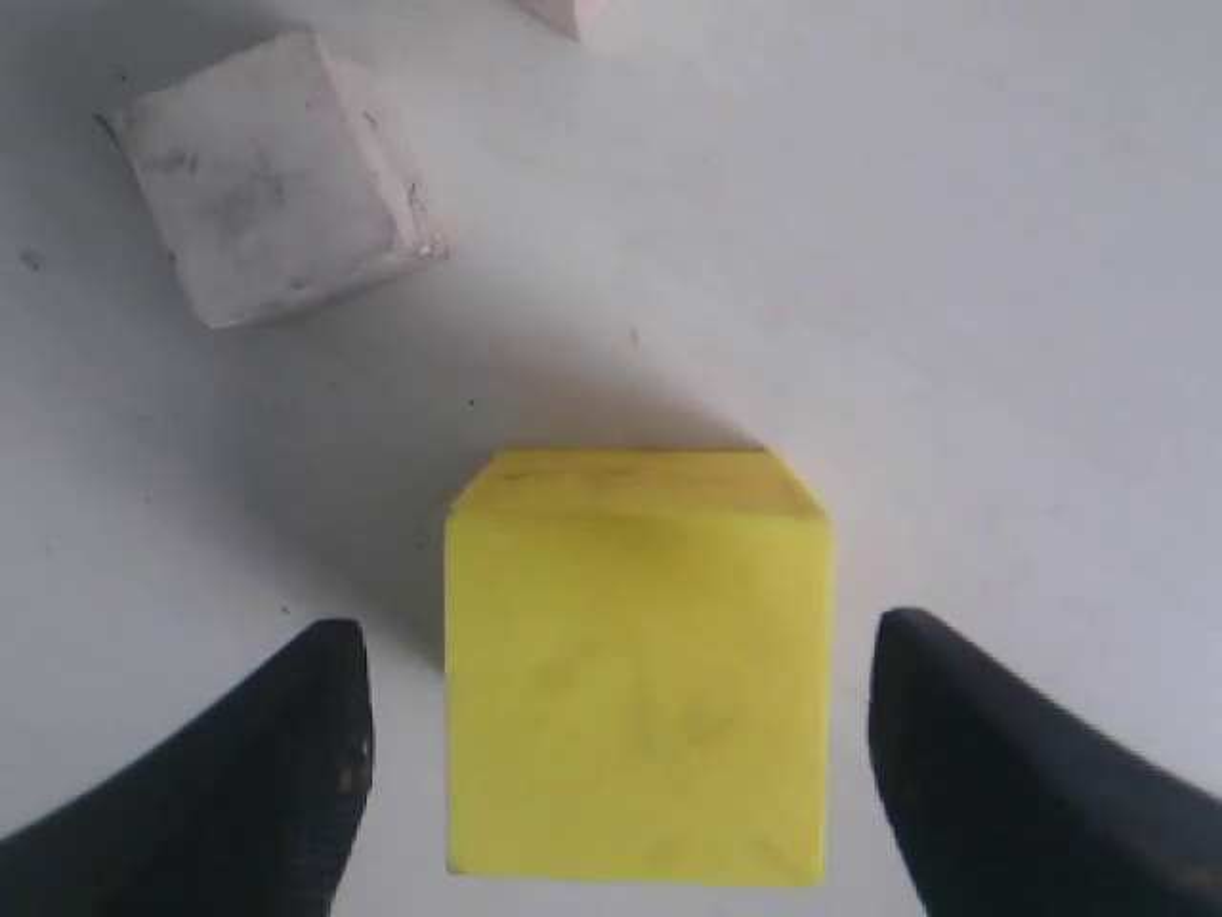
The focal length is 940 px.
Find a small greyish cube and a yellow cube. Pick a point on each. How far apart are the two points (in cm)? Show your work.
Small greyish cube: pixel (277, 174), depth ~ 16.1 cm
Yellow cube: pixel (640, 667), depth ~ 14.4 cm
Offset in the image plane ~ 10.0 cm
Depth offset = 16.1 - 14.4 = 1.7 cm
Straight-line distance = sqrt(offset in the image plane**2 + depth offset**2) = sqrt(10.0**2 + 1.7**2) = 10.1 cm
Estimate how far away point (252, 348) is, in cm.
20.6
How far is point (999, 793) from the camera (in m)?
0.086
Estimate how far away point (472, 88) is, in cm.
19.8
